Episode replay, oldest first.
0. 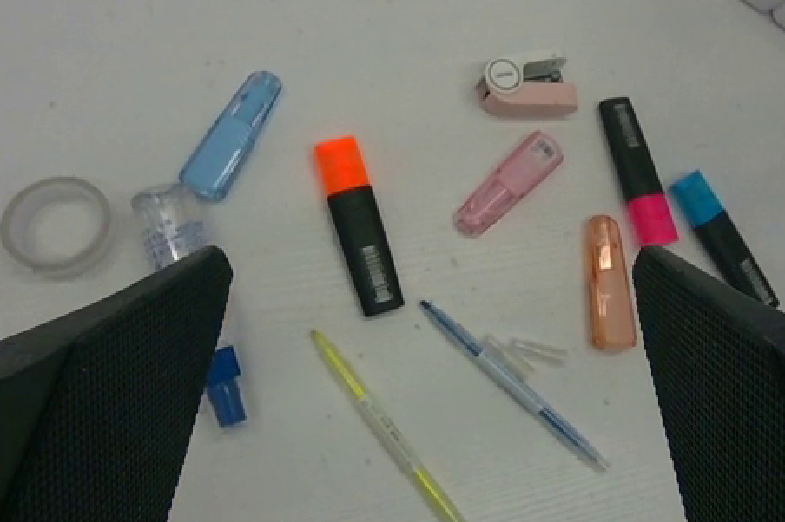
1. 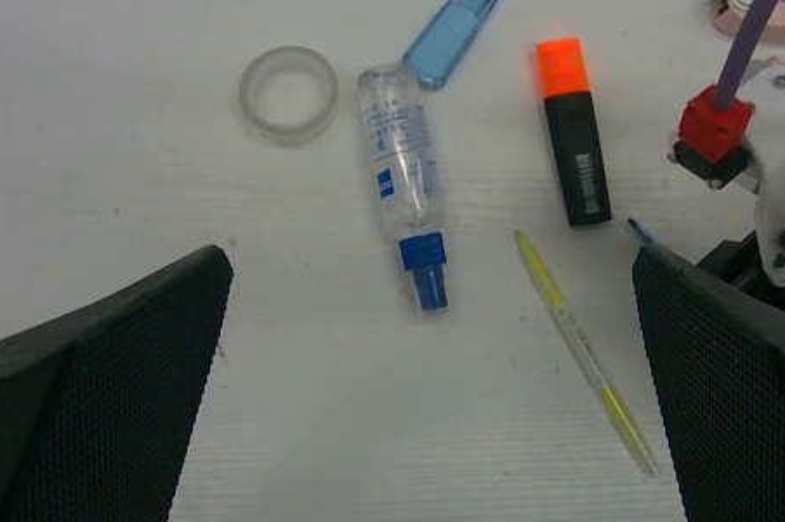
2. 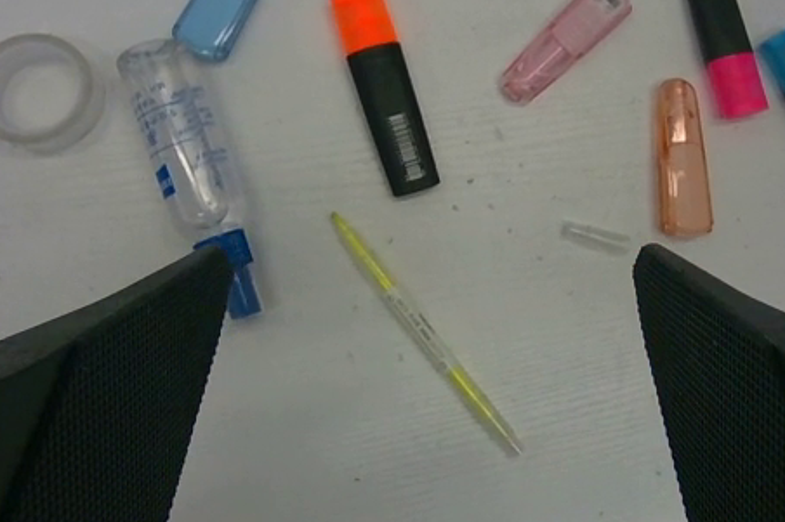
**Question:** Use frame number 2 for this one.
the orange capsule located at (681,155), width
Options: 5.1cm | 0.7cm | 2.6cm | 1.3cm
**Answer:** 2.6cm

